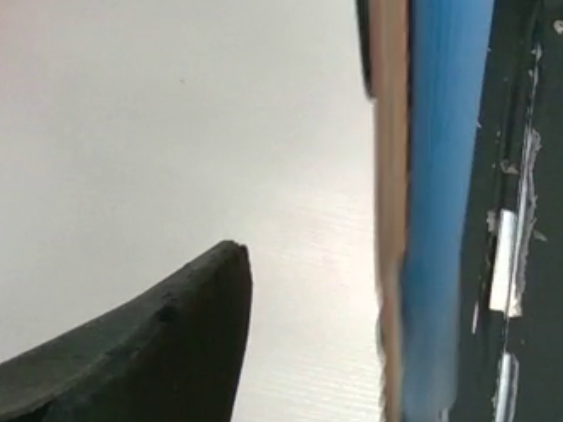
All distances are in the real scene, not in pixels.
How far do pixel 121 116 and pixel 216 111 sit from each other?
0.057 m

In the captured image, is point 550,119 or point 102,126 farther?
point 550,119

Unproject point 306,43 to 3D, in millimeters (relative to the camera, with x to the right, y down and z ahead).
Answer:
(18, -115, 502)

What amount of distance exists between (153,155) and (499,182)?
0.227 metres

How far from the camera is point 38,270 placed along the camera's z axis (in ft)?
1.462

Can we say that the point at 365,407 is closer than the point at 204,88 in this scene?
Yes

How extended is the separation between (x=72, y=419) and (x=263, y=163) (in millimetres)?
399

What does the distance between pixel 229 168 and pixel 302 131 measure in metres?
0.053

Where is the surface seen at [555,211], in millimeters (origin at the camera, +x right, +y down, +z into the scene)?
(190, 1, 488)

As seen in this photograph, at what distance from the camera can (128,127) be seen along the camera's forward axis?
0.473 metres

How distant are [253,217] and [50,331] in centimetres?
12.7

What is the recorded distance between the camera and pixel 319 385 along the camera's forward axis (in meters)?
0.444

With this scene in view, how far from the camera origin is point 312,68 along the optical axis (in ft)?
1.634

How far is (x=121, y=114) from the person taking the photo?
18.67 inches

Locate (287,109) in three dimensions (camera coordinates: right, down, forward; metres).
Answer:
(0.005, -0.067, 0.488)

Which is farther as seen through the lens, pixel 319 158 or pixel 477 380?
pixel 319 158

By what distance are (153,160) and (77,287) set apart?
0.085 meters

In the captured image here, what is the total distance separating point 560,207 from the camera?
1.605ft

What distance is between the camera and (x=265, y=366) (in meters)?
0.444

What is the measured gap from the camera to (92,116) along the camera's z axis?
1.550ft

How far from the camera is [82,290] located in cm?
44.5
